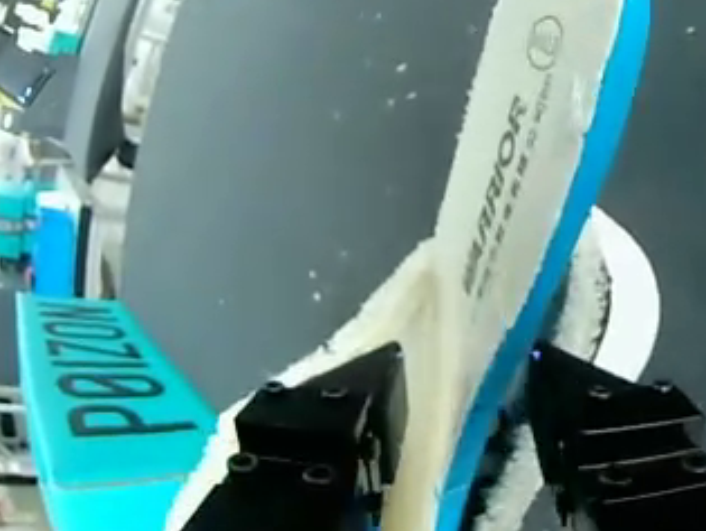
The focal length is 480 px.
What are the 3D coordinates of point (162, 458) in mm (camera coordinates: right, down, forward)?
(-135, 133, 288)

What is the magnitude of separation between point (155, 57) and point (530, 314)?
3.343 m

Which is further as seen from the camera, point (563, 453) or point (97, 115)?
point (97, 115)

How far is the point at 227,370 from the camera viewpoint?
1.169ft

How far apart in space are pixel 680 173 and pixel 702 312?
49mm

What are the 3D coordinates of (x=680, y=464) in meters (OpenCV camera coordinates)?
(0.053, 0.038, 0.063)

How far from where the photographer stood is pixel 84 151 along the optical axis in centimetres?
108.5

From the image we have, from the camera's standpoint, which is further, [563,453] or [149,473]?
[149,473]

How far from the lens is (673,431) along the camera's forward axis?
0.226 feet

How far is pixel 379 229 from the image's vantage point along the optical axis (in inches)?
9.32

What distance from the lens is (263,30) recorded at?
351mm

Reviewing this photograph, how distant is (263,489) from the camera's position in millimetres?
78

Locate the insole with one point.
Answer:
(523,191)

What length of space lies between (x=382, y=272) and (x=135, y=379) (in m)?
0.289

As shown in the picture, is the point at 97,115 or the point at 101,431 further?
the point at 97,115

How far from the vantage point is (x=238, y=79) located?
1.218 ft

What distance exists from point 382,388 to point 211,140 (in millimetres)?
353

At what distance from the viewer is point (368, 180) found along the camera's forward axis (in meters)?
0.243
